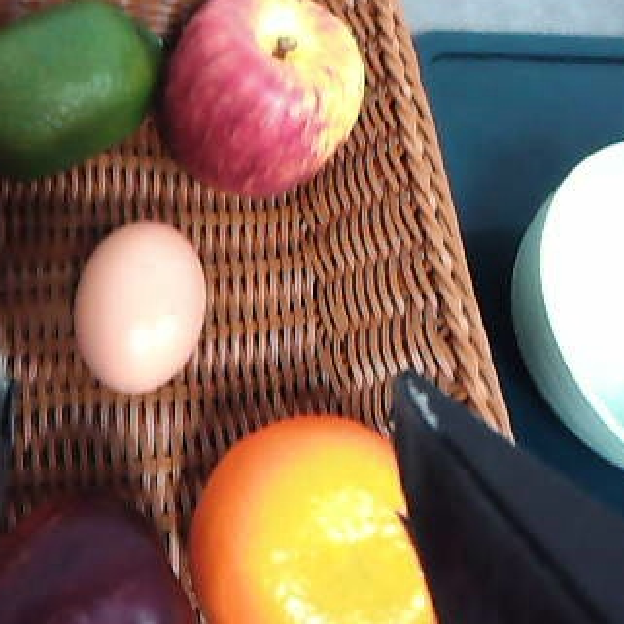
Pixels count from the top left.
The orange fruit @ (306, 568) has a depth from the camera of 24.7 centimetres.
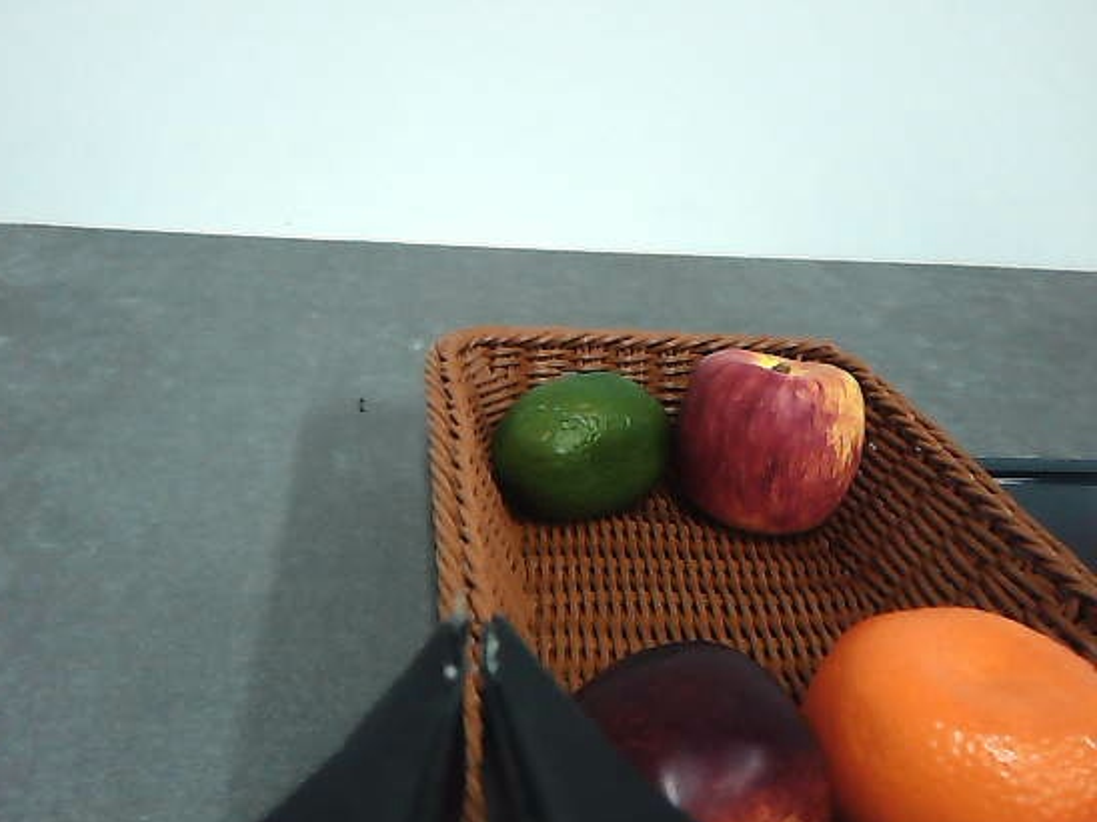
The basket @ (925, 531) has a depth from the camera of 32.9 centimetres.
